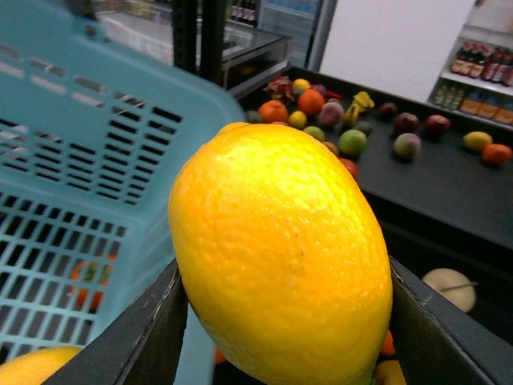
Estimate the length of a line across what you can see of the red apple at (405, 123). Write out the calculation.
Actual span ≈ 8.0 cm
Edge pixels: (393, 123), (418, 123)
Apparent span = 418 − 393 = 25 px
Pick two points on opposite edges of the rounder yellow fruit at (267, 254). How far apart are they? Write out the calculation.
Actual span ≈ 5.5 cm
Edge pixels: (175, 254), (386, 254)
Apparent span = 386 − 175 = 211 px
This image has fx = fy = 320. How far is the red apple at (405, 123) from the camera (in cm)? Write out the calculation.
Depth = focal length × actual span ÷ apparent span = 320 × 8.0 ÷ 25 = 102.4 cm
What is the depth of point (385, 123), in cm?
113.5
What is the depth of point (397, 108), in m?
1.200
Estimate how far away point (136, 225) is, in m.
0.353
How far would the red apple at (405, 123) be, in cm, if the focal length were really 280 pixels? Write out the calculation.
Depth = focal length × actual span ÷ apparent span = 280 × 8.0 ÷ 25 = 89.6 cm
